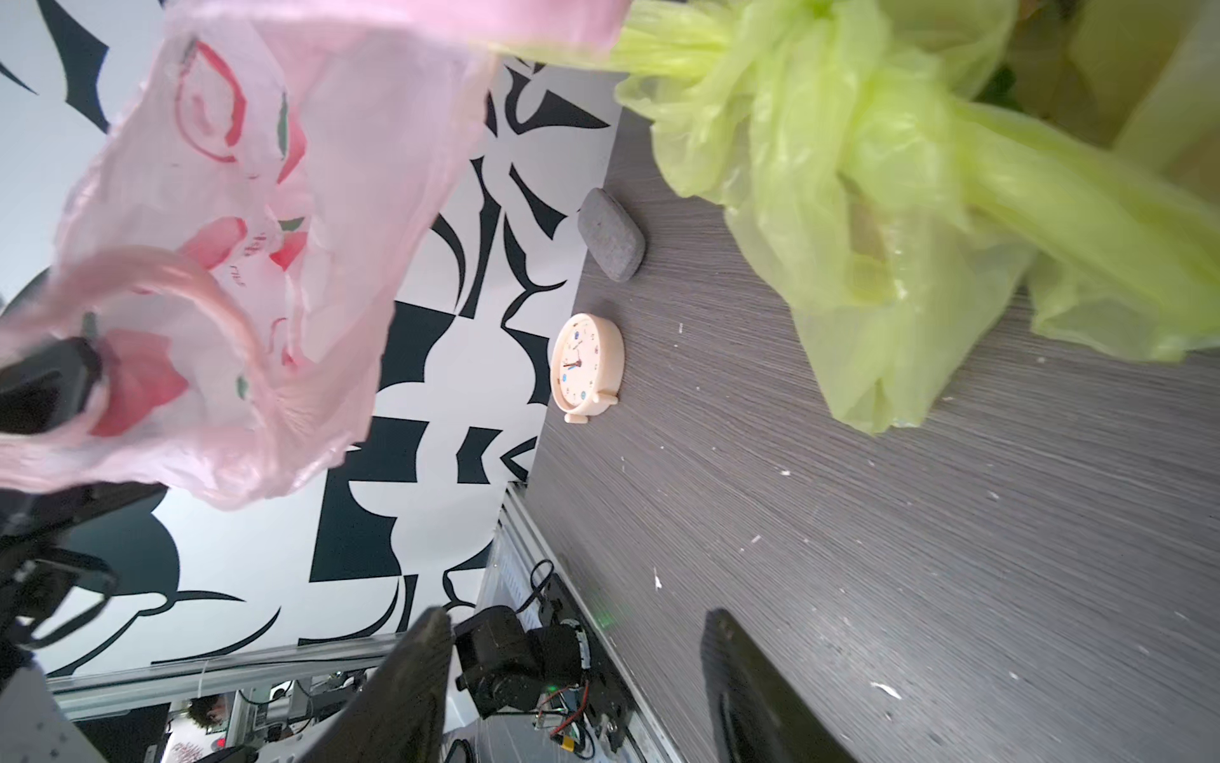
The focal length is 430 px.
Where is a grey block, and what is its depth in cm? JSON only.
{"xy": [612, 234], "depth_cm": 53.1}
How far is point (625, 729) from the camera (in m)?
0.438
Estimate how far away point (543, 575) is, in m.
0.612
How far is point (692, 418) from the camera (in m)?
0.424
